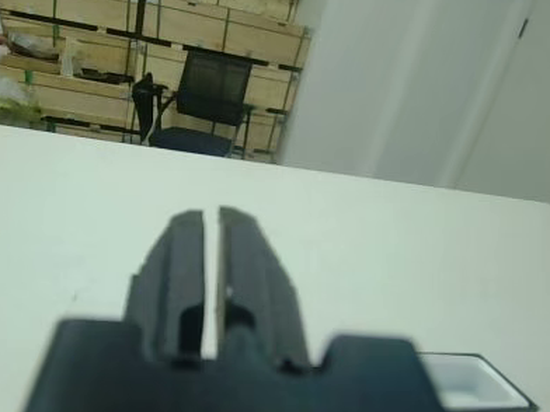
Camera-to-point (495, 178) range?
Maybe 2.60 metres.

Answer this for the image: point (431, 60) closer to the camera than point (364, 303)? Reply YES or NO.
NO

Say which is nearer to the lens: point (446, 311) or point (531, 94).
point (446, 311)

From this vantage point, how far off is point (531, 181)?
Close to 2.40 metres.

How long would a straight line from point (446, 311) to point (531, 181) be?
About 2.43 metres apart.

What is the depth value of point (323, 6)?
Somewhere near 2.45 metres.

